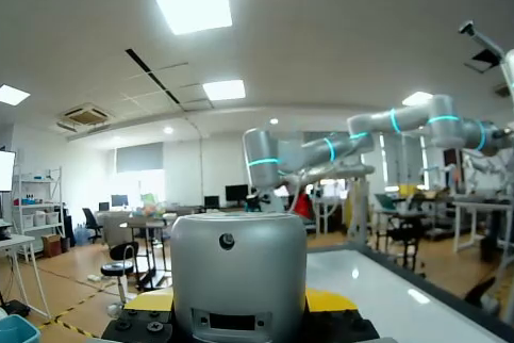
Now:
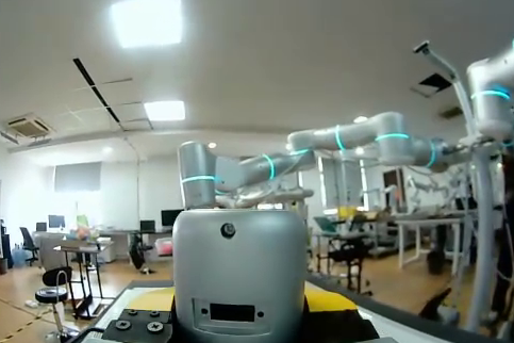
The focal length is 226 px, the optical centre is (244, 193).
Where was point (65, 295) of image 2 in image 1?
[131, 268]
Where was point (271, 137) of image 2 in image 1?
[335, 112]
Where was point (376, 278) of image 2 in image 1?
[430, 260]
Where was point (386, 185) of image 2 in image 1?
[446, 164]
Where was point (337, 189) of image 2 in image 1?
[398, 165]
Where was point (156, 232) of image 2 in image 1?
[221, 207]
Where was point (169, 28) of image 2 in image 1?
[219, 12]
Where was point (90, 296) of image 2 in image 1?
[154, 269]
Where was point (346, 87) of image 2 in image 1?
[401, 62]
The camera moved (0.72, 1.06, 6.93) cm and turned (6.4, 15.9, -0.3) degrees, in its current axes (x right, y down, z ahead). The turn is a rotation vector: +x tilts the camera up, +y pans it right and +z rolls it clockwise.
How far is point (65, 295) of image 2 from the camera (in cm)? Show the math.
Match in image 1: (131, 268)
Lens distortion: too large to triangulate
Depth ≈ 117.9 cm
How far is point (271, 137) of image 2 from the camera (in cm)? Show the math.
Match in image 1: (335, 112)
Lens distortion: too large to triangulate
Depth ≈ 442.2 cm
